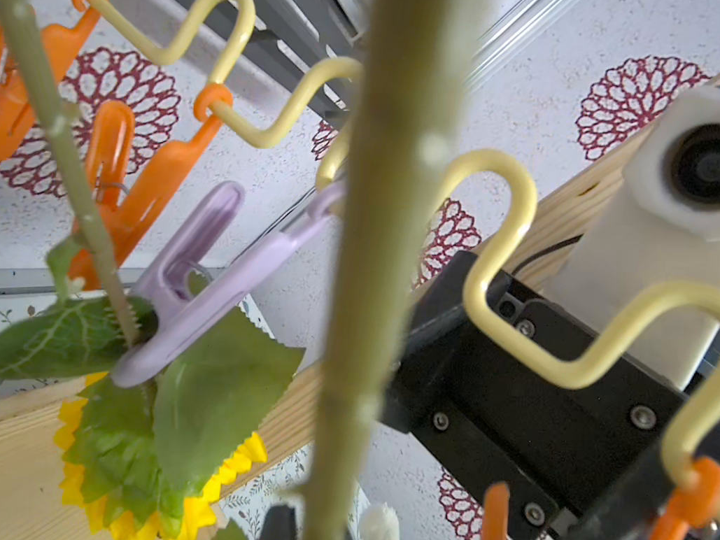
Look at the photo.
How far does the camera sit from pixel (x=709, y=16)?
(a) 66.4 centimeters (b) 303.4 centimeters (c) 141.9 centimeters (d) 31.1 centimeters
(a) 66.4 centimeters
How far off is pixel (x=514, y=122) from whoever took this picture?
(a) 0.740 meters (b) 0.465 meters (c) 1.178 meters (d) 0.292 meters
(a) 0.740 meters
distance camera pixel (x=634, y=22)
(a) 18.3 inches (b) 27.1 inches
(b) 27.1 inches
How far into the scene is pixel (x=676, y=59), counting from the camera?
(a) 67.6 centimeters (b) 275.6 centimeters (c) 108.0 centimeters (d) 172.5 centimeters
(a) 67.6 centimeters
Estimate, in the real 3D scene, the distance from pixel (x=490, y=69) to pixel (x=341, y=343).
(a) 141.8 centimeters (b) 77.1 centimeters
(b) 77.1 centimeters
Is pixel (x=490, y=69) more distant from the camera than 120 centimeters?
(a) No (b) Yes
(a) No
